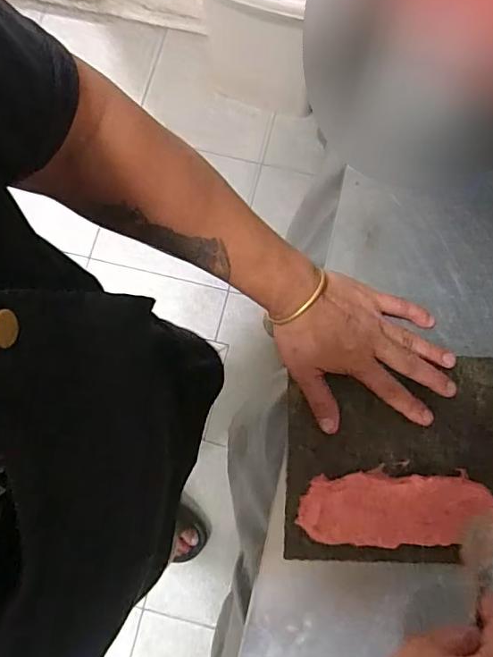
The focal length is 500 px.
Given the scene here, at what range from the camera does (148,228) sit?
0.367 m

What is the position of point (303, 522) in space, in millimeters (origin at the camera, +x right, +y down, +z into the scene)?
(50, 170, 446)

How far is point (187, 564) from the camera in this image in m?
1.191

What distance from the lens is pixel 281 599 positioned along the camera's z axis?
0.445 m

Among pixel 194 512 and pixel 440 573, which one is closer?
pixel 440 573

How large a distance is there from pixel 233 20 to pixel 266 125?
0.968 feet

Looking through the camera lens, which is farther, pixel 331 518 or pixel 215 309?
pixel 215 309

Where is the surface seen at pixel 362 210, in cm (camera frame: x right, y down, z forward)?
(12.2, -12.5, 51.9)

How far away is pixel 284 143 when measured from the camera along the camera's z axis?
1.435 metres

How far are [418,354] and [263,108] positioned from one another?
48.48 inches

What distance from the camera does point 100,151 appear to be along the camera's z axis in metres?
0.306

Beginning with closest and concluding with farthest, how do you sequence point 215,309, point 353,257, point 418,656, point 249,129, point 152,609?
1. point 418,656
2. point 353,257
3. point 152,609
4. point 215,309
5. point 249,129

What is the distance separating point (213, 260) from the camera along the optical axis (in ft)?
1.318

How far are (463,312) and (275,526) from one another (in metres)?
0.276

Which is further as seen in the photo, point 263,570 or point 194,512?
point 194,512

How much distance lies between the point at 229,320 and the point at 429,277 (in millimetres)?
847

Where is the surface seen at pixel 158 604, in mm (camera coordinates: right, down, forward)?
(-199, 623, 1162)

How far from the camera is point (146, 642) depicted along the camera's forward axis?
114.2 centimetres

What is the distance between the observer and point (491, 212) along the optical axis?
1.687 feet

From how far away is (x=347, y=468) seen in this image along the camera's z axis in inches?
18.07

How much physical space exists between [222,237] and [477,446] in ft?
0.998

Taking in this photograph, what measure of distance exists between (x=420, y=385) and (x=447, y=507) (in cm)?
10.8

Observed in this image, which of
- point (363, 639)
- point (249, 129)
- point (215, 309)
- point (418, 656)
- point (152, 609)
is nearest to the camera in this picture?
point (418, 656)
